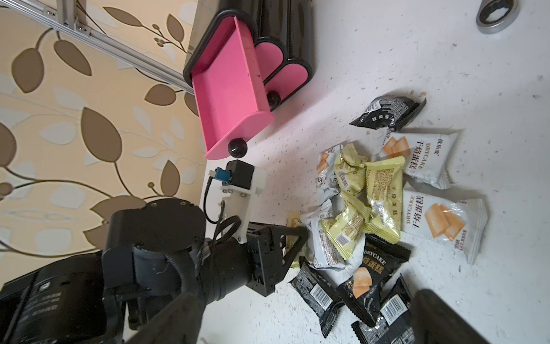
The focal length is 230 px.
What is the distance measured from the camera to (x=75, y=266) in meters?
0.20

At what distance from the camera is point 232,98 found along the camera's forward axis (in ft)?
1.35

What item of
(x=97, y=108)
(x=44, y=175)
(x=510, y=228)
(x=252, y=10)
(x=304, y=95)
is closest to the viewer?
(x=510, y=228)

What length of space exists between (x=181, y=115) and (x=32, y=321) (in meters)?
0.77

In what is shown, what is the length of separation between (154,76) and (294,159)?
66.6cm

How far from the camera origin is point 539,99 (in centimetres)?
17.2

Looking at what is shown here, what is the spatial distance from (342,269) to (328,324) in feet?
0.21

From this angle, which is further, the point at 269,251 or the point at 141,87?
the point at 141,87

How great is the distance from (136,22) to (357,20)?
24.12 inches

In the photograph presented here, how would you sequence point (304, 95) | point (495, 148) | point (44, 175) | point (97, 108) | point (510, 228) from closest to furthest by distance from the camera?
1. point (510, 228)
2. point (495, 148)
3. point (304, 95)
4. point (44, 175)
5. point (97, 108)

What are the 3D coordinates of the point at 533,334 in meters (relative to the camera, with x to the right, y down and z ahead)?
(0.190, 0.112, 0.146)

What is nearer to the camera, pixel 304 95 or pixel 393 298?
pixel 393 298

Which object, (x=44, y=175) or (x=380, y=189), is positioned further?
(x=44, y=175)

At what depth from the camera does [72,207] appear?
2.160ft

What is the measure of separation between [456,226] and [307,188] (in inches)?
8.59

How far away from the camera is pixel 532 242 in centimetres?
15.7

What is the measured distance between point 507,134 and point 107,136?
0.88m

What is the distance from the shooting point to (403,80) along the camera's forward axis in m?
0.28

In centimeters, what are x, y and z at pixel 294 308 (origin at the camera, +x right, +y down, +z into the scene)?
(3.1, 19.0, 33.9)

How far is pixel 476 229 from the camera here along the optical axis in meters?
0.19

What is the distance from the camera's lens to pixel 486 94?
205mm

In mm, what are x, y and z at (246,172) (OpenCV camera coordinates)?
(-33, 1, 295)

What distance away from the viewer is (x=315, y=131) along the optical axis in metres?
0.40
